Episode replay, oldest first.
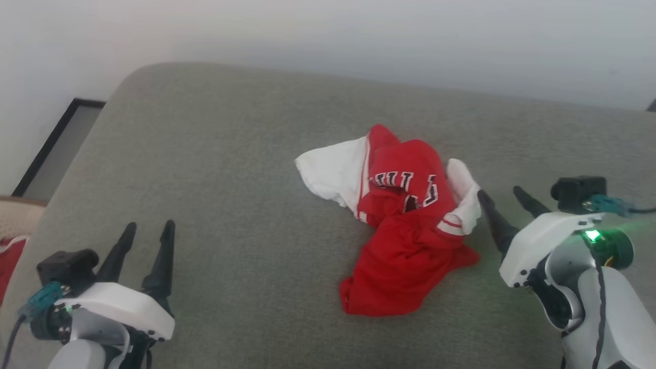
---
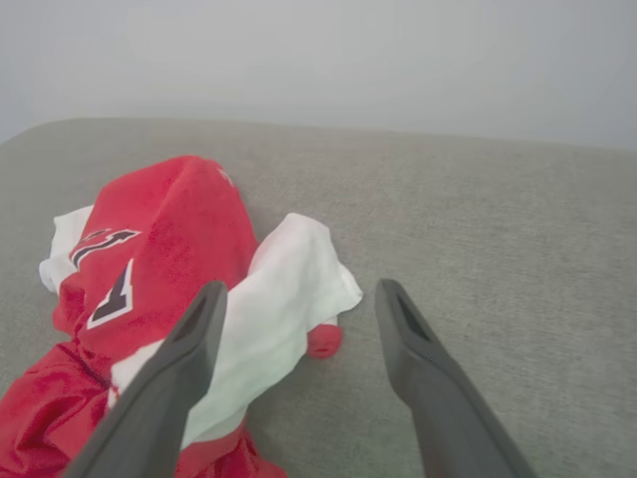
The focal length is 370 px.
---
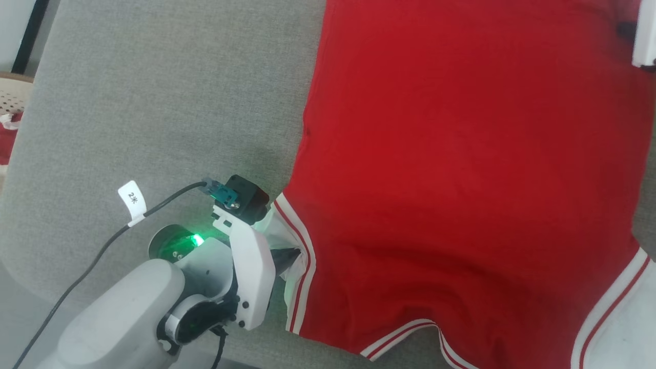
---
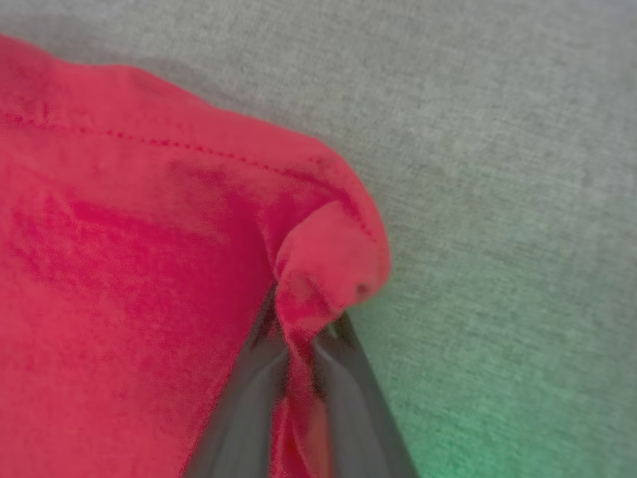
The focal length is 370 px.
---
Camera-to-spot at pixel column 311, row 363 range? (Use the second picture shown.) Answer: ~20.5 cm
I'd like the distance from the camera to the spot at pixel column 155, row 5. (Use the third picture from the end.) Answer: ~48.5 cm
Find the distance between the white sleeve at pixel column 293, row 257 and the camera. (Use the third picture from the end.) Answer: ~16.6 cm
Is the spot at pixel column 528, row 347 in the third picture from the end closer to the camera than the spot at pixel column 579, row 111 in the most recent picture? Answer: No
